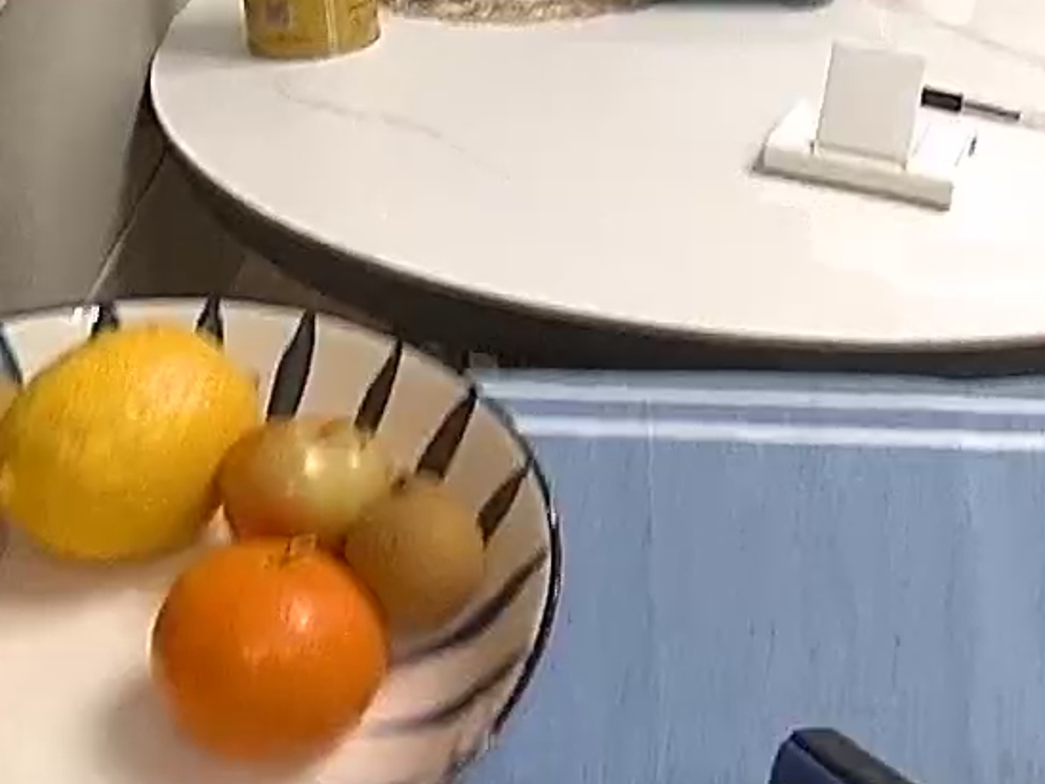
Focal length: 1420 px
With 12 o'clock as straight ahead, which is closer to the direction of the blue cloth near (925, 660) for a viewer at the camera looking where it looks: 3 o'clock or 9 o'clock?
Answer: 3 o'clock.
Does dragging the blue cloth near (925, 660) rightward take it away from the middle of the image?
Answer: Yes.
